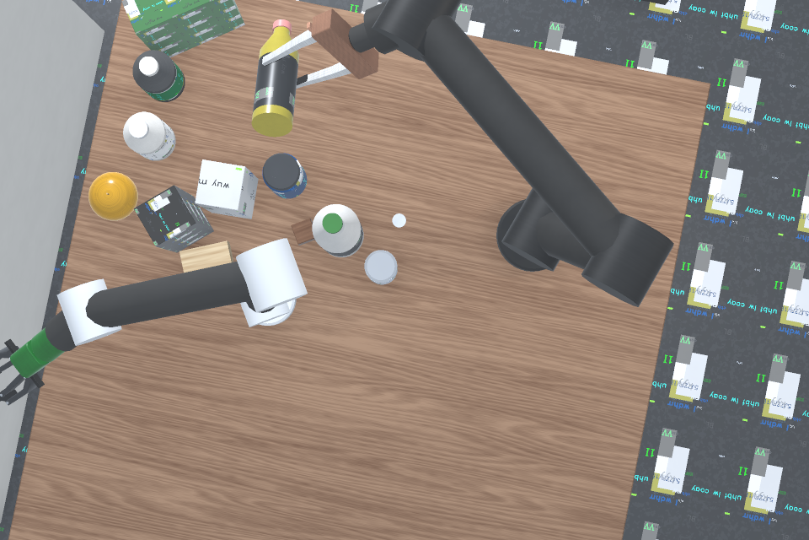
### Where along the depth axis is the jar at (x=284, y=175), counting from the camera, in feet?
7.0 ft

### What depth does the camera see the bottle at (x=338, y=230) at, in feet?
6.4 ft

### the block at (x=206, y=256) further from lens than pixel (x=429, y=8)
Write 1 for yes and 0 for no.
1

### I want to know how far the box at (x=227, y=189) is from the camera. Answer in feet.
6.8 ft

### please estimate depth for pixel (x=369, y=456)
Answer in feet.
7.4 ft

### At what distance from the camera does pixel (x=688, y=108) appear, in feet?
7.5 ft

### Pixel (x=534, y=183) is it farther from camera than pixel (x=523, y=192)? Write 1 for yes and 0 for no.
0

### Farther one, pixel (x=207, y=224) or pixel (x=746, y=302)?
Pixel (x=746, y=302)

